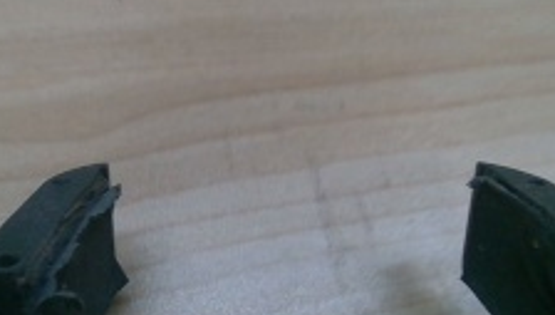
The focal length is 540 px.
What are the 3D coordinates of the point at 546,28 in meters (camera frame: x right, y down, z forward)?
(0.076, -0.037, 0.159)

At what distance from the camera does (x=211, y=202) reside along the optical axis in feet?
0.386

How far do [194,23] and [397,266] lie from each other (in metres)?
0.081

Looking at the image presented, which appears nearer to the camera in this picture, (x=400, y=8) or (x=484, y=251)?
(x=484, y=251)

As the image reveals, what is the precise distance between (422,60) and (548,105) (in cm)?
3.4

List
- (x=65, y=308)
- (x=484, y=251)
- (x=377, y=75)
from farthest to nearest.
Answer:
(x=377, y=75) → (x=484, y=251) → (x=65, y=308)

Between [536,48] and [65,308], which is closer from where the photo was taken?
[65,308]

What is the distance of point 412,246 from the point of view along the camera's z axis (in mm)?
119

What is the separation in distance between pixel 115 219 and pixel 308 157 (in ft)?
0.152

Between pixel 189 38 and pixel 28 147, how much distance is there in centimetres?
5.0

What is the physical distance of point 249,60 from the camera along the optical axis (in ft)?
0.458

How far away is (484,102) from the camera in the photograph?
142mm

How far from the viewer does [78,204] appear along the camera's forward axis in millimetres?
77

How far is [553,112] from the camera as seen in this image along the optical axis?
5.66 inches

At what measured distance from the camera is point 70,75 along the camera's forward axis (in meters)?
0.130

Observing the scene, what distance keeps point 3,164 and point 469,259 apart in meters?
0.103

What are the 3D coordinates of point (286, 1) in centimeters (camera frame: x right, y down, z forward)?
(0.2, -4.4, 15.2)

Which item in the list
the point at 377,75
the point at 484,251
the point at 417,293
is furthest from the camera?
the point at 377,75

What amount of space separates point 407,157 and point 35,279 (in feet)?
0.301

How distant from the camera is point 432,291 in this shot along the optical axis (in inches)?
4.51

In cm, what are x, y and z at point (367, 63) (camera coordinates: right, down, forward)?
(2.3, -2.5, 14.4)

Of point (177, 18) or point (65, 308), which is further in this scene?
point (177, 18)

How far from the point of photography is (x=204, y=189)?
119 millimetres
